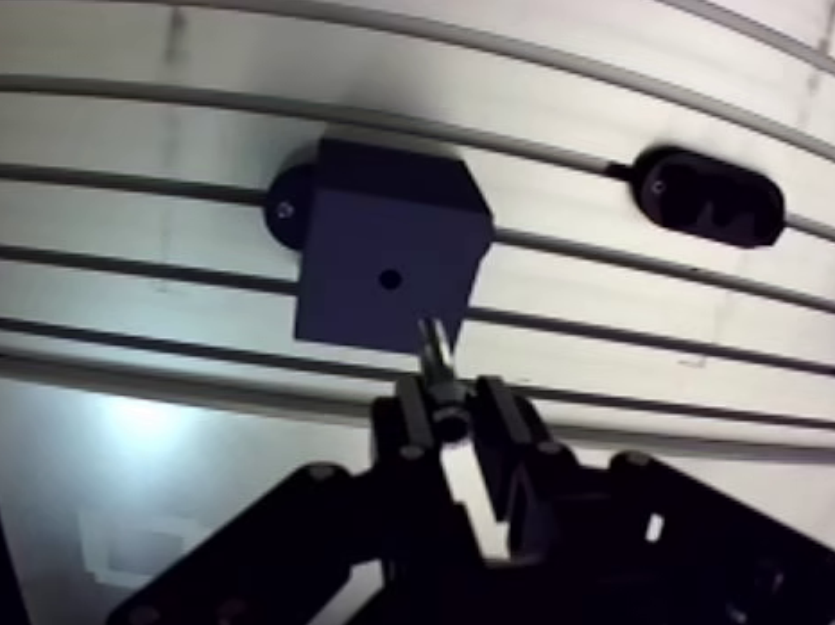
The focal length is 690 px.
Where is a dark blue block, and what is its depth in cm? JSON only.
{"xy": [400, 228], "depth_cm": 28.1}
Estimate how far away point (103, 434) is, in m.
0.42
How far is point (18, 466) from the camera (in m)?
0.44
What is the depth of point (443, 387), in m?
0.17
